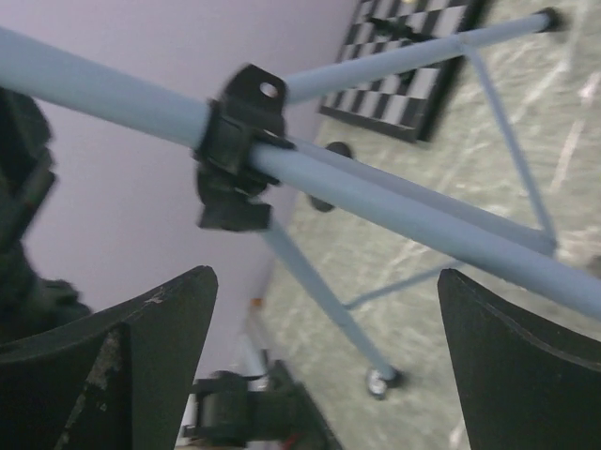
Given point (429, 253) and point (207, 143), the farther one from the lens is point (429, 253).
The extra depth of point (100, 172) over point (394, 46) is fifteen centimetres.
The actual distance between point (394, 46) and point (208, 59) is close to thirty-three centimetres.
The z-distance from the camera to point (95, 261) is seventy-one centimetres.
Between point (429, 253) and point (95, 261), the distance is fifty-six centimetres.
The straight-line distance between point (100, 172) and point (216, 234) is twenty-one centimetres.
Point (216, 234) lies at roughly seventy-seven centimetres from the camera.
